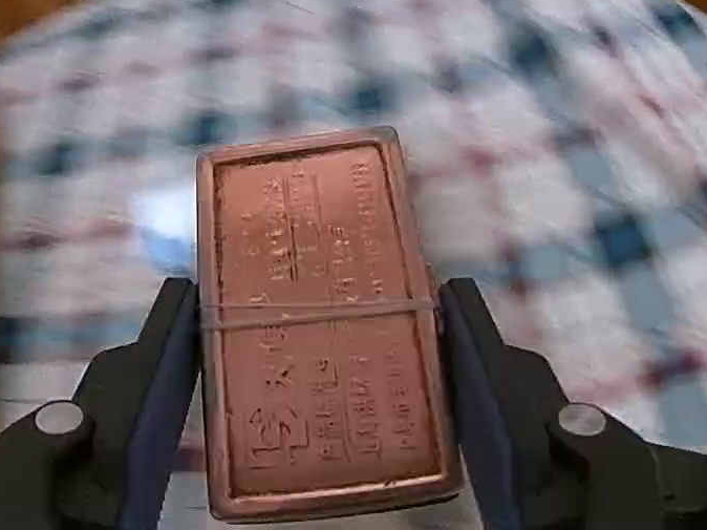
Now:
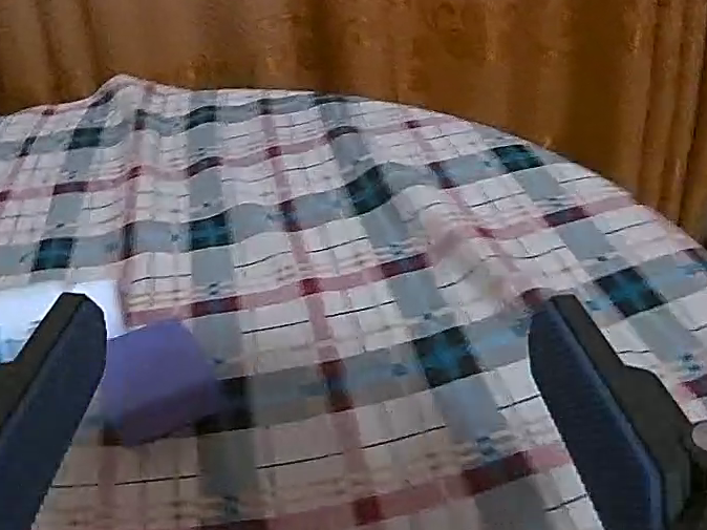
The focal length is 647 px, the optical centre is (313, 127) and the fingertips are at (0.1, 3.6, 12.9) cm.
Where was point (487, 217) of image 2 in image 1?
[653, 89]
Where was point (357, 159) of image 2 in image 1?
[515, 17]
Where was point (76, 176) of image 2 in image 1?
[214, 43]
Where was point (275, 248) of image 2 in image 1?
[437, 116]
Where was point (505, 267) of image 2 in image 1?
[673, 143]
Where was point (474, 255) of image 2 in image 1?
[643, 129]
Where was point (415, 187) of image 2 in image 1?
[579, 51]
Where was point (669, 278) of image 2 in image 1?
out of view
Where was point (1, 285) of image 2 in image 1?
[150, 172]
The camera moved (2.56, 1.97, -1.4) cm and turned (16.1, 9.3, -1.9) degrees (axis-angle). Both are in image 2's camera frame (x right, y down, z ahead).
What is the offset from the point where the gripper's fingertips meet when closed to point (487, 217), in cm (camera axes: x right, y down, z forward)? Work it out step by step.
In image 1: (653, 89)
Lens distortion: too large to triangulate
Depth by eye ≈ 27.8 cm
Right of the camera ≈ 7.7 cm
Down from the camera ≈ 4.0 cm
Offset = (right, down, depth) - fingertips = (7.7, 4.0, 27.8) - (0.1, 3.6, 12.9) = (7.6, 0.4, 14.9) cm
Between the fingers? no
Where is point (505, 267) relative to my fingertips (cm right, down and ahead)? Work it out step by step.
In image 1: (673, 143)
Lens distortion: large, but it mostly cancels out here
Corrected for the turn = (673, 143) rotated by (-16.1, -9.3, 1.9) degrees = (555, 334)
Shift in y = 334 - 267 = 67 px
Pixels from centre = 334 - 127 = 207 px
Depth = (focal length × move down - pixels from centre × move ahead) / shift = (647 × 1.97 - 207 × (-1.4)) / 67 = (1274.59 - (-289.8)) / 67 = 1564.39 / 67 = 23.3 cm
Right of the camera ≈ 7.2 cm
Down from the camera ≈ 5.3 cm
Offset = (right, down, depth) - fingertips = (7.2, 5.3, 23.3) - (0.1, 3.6, 12.9) = (7.1, 1.7, 10.4) cm
Between the fingers? no
